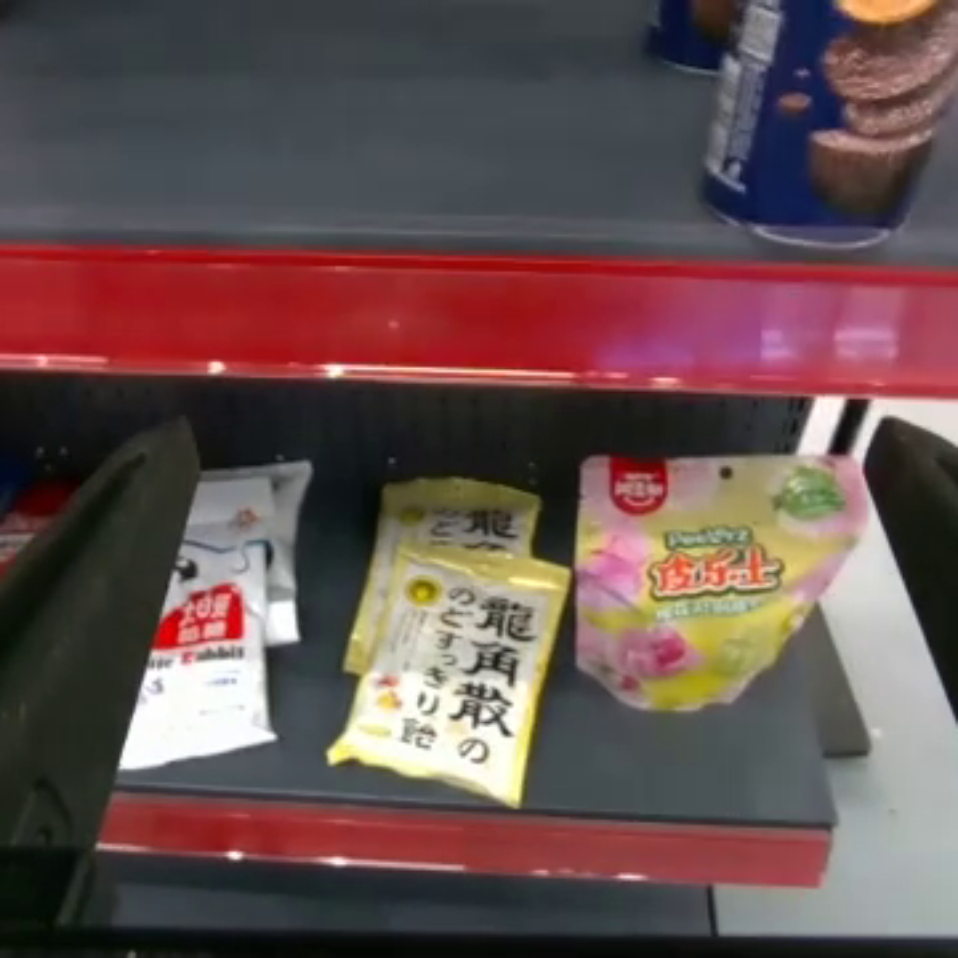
The width across the yellow packet seen at (448, 690) works out to 4.8 inches.
